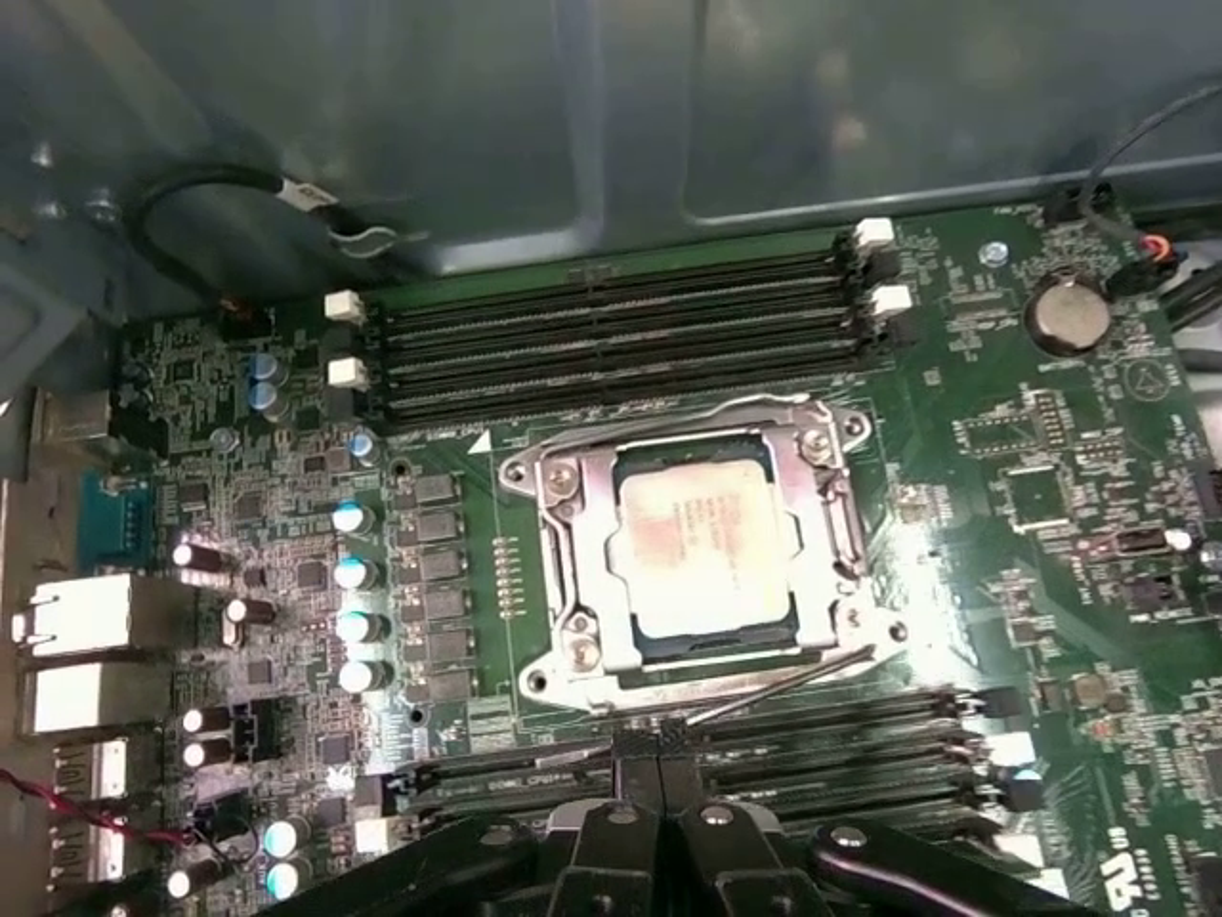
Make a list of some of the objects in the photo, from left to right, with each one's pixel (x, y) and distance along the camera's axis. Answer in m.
red wire: [62, 805], 0.156 m
silver cylindrical capacitor: [186, 881], 0.176 m
silver cylindrical capacitor: [186, 556], 0.195 m
silver cylindrical capacitor: [195, 721], 0.184 m
silver cylindrical capacitor: [199, 753], 0.182 m
silver cylindrical capacitor: [241, 610], 0.191 m
silver cylindrical capacitor: [264, 398], 0.208 m
silver cylindrical capacitor: [264, 367], 0.211 m
silver cylindrical capacitor: [281, 839], 0.181 m
silver cylindrical capacitor: [285, 879], 0.178 m
black cable: [340, 222], 0.198 m
silver cylindrical capacitor: [348, 516], 0.200 m
silver cylindrical capacitor: [350, 574], 0.196 m
silver cylindrical capacitor: [352, 627], 0.192 m
silver cylindrical capacitor: [356, 677], 0.190 m
silver cylindrical capacitor: [363, 444], 0.204 m
black memory slot: [579, 293], 0.219 m
green motherboard: [1035, 520], 0.202 m
black cable: [1114, 228], 0.206 m

